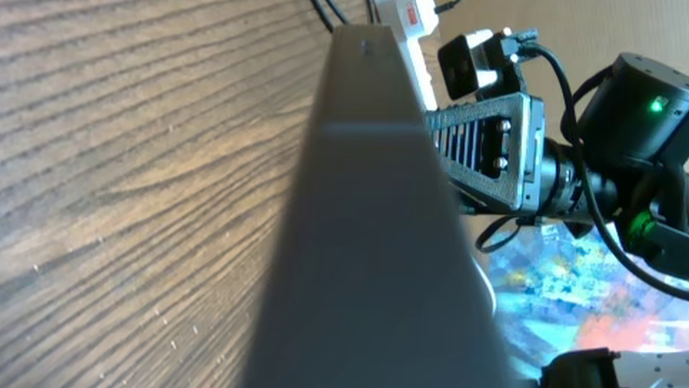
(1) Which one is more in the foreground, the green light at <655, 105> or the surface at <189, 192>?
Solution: The surface at <189, 192>.
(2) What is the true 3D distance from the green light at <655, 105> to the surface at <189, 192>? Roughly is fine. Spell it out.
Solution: Twenty-eight centimetres.
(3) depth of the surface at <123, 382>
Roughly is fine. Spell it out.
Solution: Sixteen centimetres.
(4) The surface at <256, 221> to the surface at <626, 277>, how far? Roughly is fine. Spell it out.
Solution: One hundred three centimetres.
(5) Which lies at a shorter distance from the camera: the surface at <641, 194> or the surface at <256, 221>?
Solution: The surface at <256, 221>.
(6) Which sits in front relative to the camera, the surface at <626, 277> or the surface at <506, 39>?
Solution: The surface at <506, 39>.
